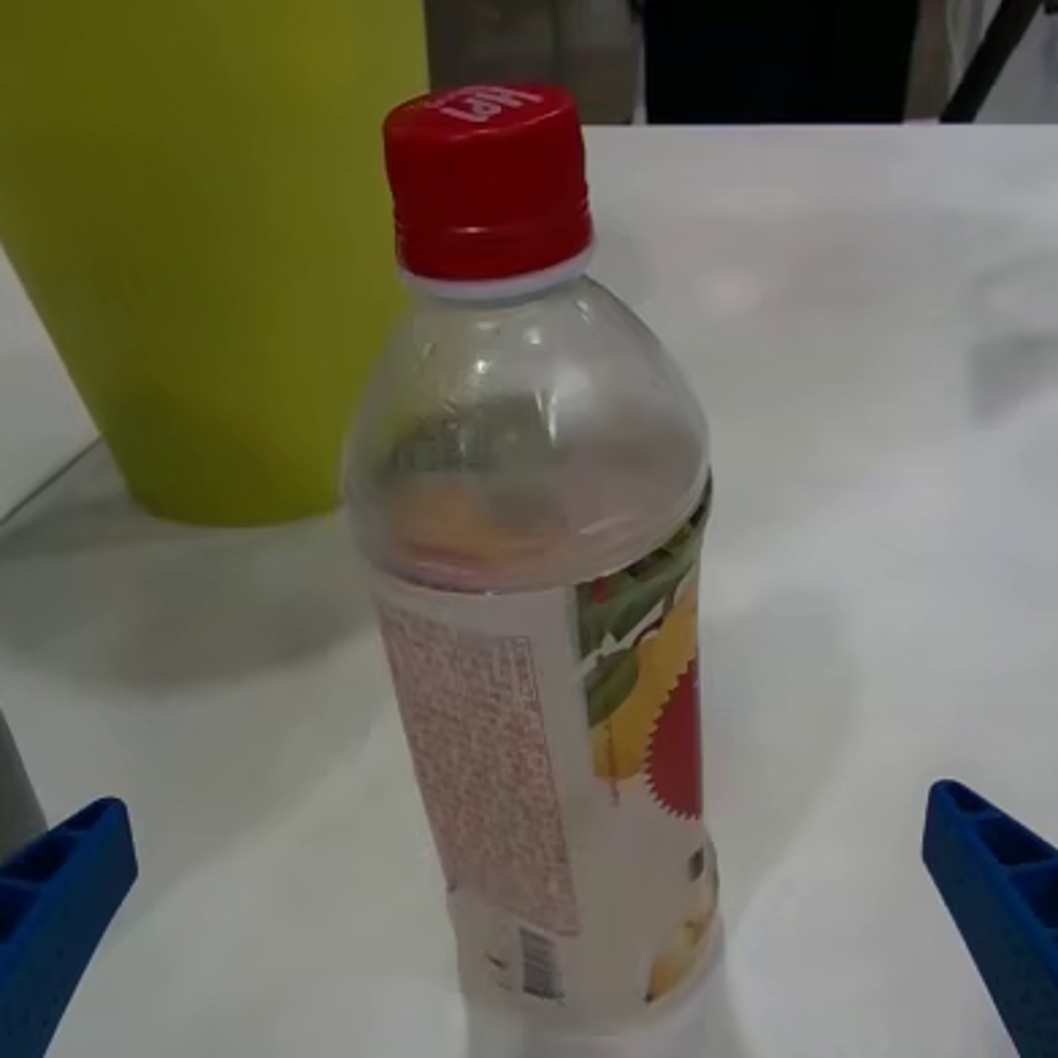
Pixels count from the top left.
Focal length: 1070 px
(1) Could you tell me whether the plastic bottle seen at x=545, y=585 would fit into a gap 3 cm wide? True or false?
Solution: False.
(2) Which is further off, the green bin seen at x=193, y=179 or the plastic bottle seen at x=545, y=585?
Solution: The green bin.
